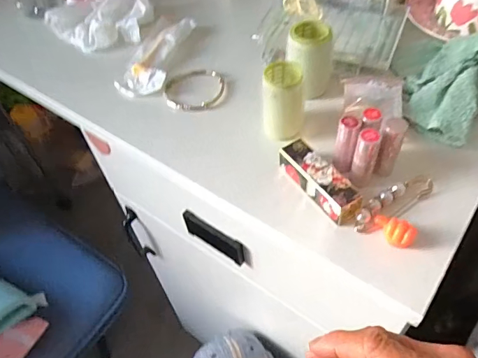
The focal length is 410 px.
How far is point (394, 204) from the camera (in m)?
0.318
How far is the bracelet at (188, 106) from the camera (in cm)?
42.4
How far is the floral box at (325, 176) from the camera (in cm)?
33.1
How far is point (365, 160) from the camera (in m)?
0.313
